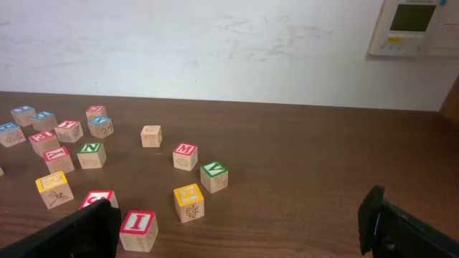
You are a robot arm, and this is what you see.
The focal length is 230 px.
If the green-faced cube near [214, 171] and the yellow-faced cube near [54, 190] swapped places, on which side of the green-faced cube near [214, 171] would the yellow-faced cube near [54, 190] then be in the image, right or left?
Options: left | right
right
If I tell someone standing where the camera is to look left of the green-faced cube near [214, 171] to find the yellow-faced cube near [54, 190], is that correct advice?
Options: no | yes
yes
